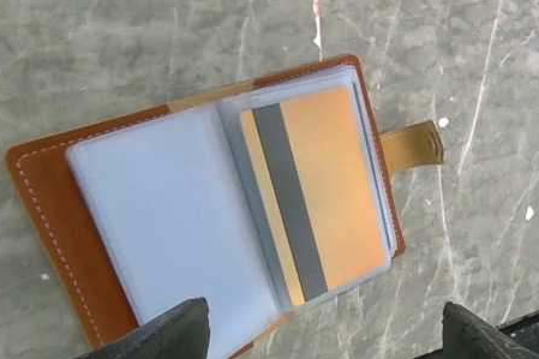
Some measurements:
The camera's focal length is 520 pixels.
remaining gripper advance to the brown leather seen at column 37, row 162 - 1.6 in
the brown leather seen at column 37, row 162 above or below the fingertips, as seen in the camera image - above
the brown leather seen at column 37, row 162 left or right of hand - left
